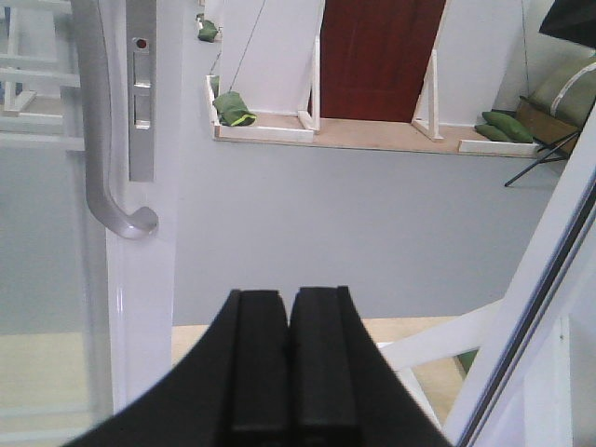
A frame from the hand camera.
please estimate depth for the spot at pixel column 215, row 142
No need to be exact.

2.7 m

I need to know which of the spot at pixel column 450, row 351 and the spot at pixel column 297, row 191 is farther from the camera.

The spot at pixel column 297, row 191

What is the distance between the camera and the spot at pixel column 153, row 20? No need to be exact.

0.4 m

